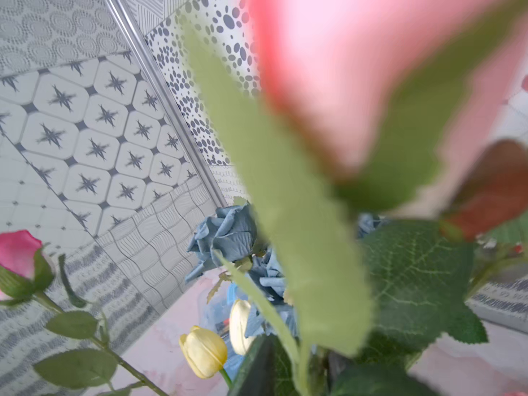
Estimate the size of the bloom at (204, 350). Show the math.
True span ~ 4.2 cm
Edge pixels: (190, 330), (218, 370)
Span in pixels = sqrt((218 - 190)**2 + (370 - 330)**2) = 49 px
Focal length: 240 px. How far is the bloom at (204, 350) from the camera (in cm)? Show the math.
Depth = focal length * true span / span in pixels = 240 * 4.2 / 49 = 20.6 cm
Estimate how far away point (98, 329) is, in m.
0.23
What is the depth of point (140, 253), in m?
0.69
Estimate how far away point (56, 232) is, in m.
0.54
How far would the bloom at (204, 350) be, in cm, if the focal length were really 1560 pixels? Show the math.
Depth = focal length * true span / span in pixels = 1560 * 4.2 / 49 = 133.7 cm
